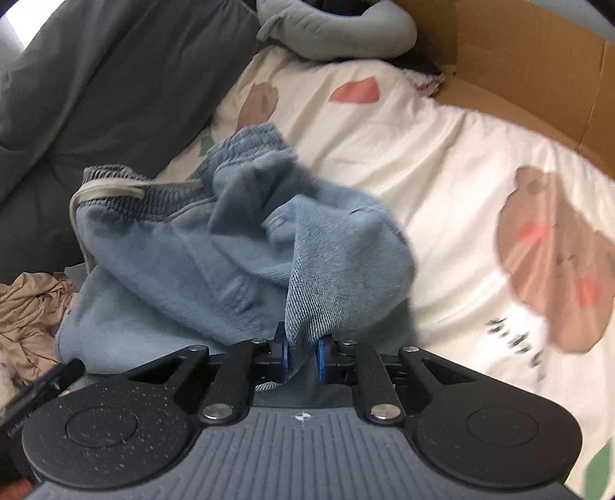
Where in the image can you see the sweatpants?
[231, 250]

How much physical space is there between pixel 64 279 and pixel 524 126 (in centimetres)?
83.3

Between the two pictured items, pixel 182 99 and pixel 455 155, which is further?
pixel 182 99

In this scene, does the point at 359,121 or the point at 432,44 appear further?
the point at 432,44

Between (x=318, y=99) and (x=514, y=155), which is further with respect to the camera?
(x=318, y=99)

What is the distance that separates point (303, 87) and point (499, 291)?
37.2cm

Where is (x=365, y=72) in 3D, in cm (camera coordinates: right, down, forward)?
(9.2, -28.1, 35.0)

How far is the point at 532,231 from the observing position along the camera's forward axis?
22.9 centimetres

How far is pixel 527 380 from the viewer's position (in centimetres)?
16.6

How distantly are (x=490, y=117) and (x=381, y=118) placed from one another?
0.605 feet

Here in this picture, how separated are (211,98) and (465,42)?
49.6 cm

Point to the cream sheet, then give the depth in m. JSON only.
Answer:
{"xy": [442, 173], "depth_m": 0.293}

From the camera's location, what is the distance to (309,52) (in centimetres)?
36.7

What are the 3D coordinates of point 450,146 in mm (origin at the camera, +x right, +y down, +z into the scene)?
(187, -147, 309)

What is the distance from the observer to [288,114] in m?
0.369

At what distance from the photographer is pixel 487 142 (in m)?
0.299

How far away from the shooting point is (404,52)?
0.373m

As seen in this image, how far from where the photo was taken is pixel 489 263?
232 mm

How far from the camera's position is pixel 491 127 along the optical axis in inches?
12.30
